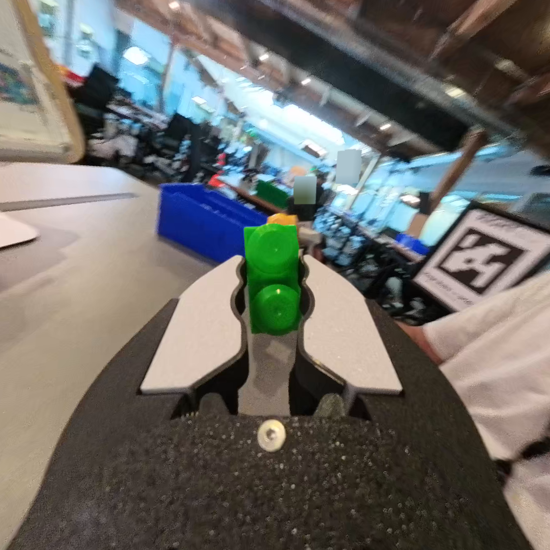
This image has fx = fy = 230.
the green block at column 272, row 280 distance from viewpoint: 13 centimetres
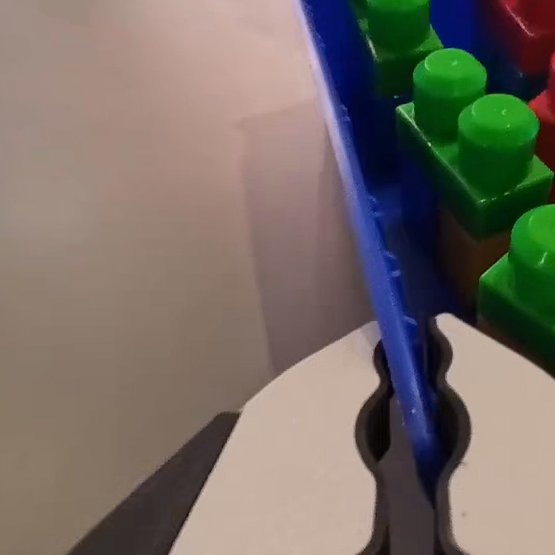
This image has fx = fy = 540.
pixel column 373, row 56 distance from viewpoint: 24 centimetres
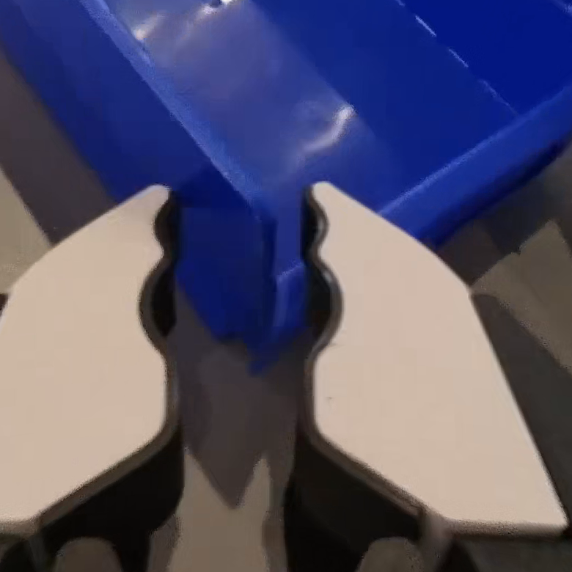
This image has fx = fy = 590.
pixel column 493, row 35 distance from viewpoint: 27 centimetres
